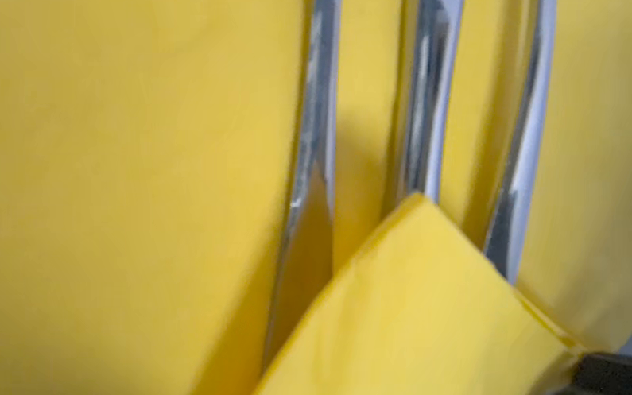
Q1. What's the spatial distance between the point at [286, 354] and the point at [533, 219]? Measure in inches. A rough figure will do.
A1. ~3 inches

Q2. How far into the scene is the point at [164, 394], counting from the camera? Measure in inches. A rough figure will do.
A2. That's 3 inches.

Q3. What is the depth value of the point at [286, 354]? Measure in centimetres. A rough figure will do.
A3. The depth is 9 centimetres.

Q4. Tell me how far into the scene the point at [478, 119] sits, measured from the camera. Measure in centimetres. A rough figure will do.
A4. It's roughly 11 centimetres from the lens.

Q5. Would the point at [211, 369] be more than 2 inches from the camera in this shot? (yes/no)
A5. yes

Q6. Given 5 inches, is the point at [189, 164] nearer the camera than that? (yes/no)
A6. yes

